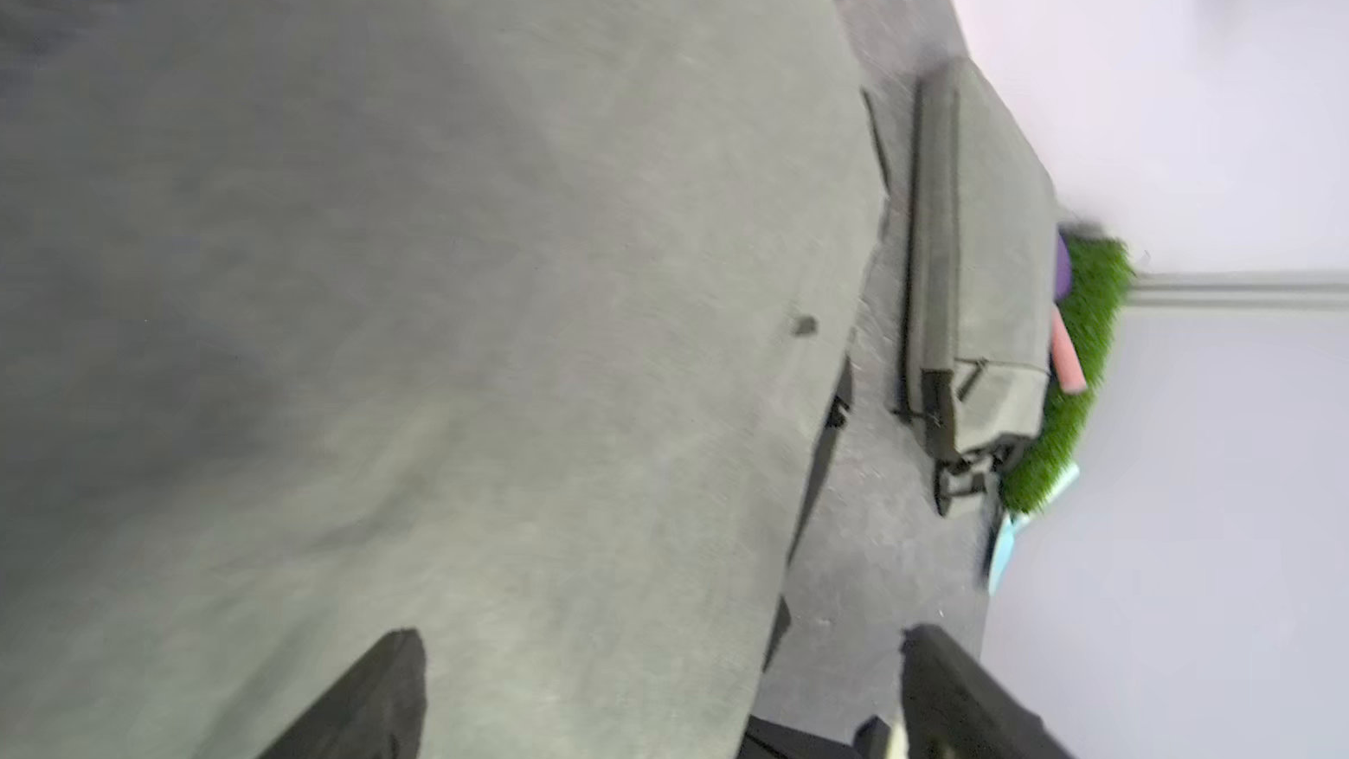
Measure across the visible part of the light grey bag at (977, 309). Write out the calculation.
True size ≈ 39.6 cm
Edge pixels: (967, 508), (990, 86)
Size in the image = sqrt((990 - 967)^2 + (508 - 86)^2) = 423 px
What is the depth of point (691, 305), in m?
0.204
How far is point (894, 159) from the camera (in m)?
0.450
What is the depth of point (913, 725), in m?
0.091
